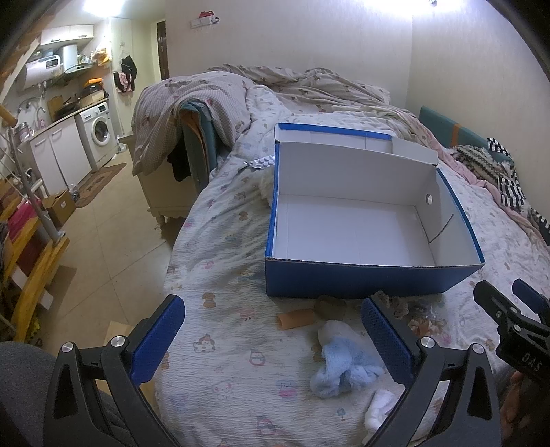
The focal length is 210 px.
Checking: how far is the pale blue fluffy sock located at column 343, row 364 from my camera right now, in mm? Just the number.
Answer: 189
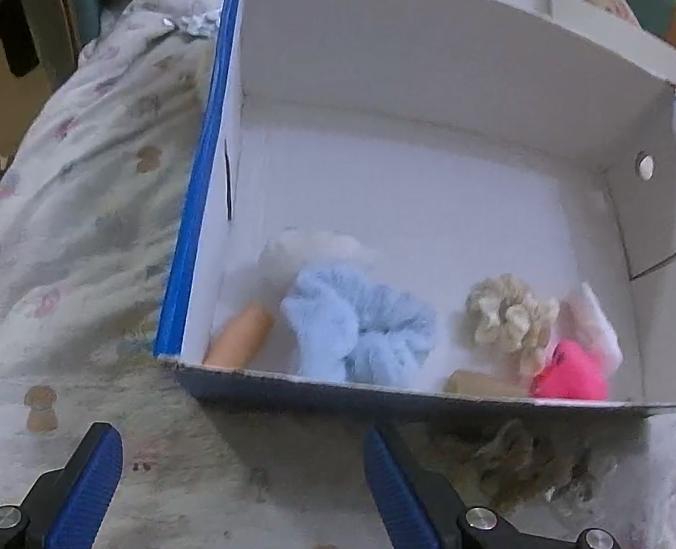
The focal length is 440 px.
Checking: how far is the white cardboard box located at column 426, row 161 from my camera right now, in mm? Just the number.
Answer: 314
